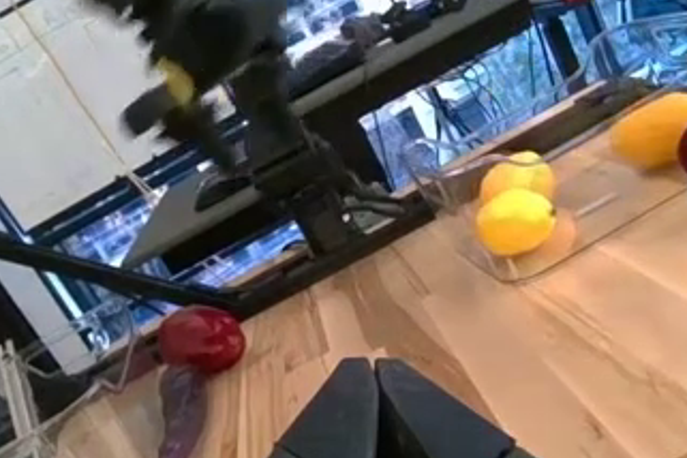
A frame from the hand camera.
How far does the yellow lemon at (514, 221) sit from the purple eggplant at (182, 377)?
335 millimetres

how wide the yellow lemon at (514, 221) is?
59 millimetres

